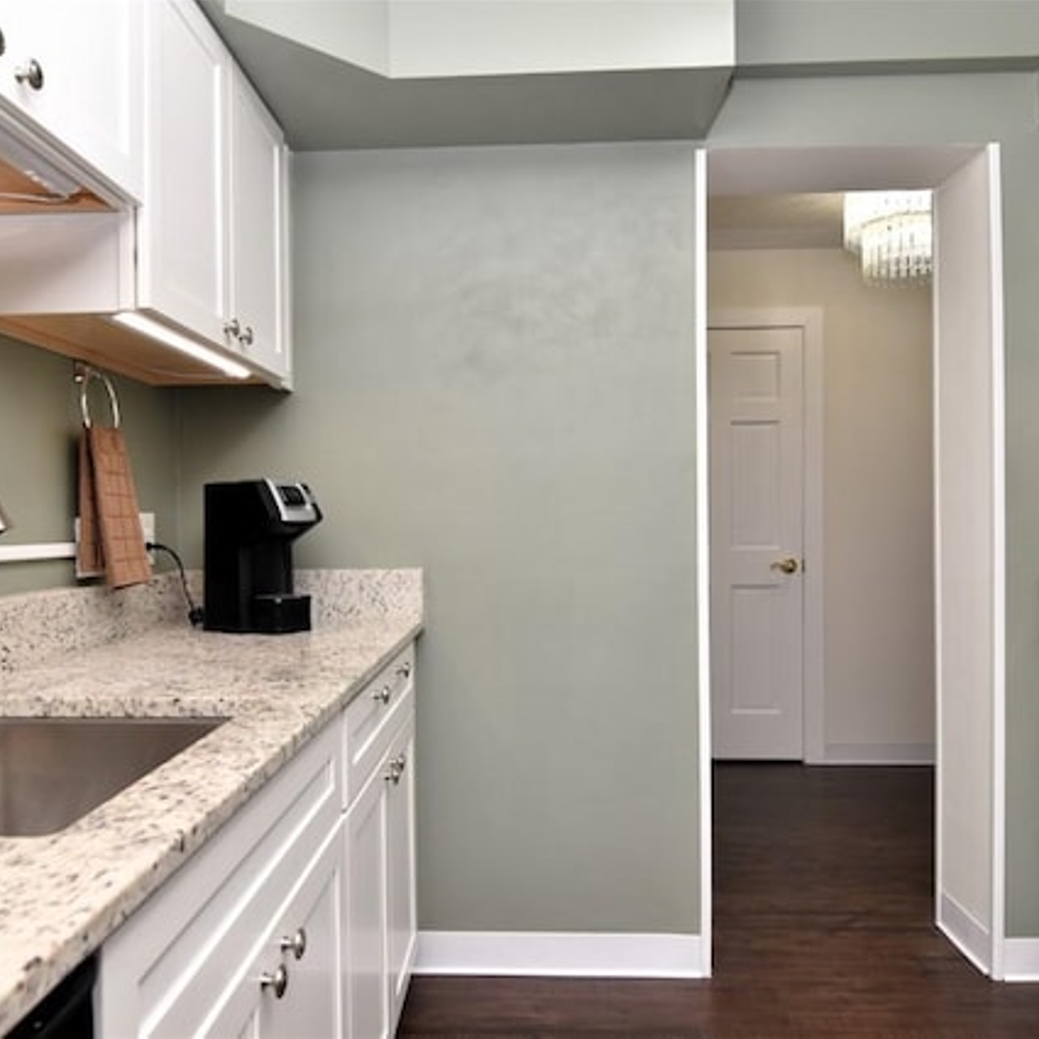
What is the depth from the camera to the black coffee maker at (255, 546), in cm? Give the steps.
Opposite edges: (262, 477), (262, 633)
Physical size across the line of sight: about 35.3 cm
Apparent size = 633 - 477 = 156 px
Focal length: about 850 px
Distance = focal length * physical size / apparent size = 850 * 35.3 / 156 = 192.3 cm
